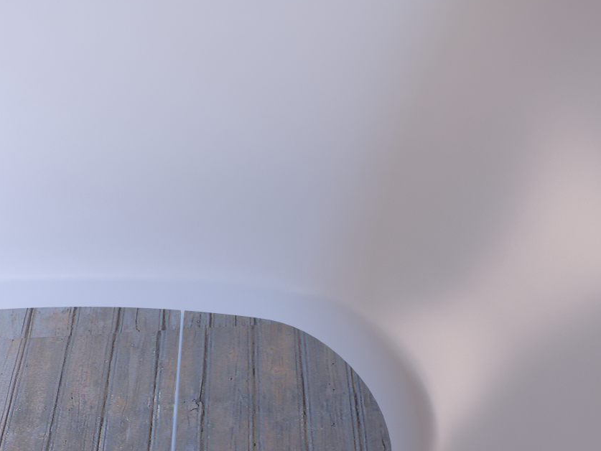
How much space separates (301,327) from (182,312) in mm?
237

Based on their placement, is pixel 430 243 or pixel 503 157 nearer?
pixel 503 157

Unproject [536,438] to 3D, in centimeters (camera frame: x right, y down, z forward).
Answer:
(32, 29, 89)

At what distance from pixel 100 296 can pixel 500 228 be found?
77 cm

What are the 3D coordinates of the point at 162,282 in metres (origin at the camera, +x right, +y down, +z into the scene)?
(-0.27, 0.11, 1.26)

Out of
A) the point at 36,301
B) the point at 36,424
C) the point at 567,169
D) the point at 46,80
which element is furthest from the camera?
the point at 36,301

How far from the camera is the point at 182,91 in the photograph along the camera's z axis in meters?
1.04

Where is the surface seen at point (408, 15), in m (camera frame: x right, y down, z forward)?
(0.15, -0.30, 0.91)

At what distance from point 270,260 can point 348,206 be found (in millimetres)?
198

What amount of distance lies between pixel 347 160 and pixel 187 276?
0.41 m

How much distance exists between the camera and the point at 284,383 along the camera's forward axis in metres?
1.15

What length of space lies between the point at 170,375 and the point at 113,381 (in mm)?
106

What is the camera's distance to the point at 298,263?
1.21 m

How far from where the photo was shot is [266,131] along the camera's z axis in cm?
107

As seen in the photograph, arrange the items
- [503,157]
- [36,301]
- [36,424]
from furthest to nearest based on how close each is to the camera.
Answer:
[36,301]
[36,424]
[503,157]

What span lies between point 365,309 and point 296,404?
0.21 meters

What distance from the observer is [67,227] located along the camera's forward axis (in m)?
1.22

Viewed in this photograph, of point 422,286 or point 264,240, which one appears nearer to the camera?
point 422,286

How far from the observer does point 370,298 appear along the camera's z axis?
1.17 m

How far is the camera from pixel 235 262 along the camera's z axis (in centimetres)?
123

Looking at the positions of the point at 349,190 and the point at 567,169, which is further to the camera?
the point at 349,190

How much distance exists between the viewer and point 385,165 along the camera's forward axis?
105 centimetres

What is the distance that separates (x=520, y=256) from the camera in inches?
37.5
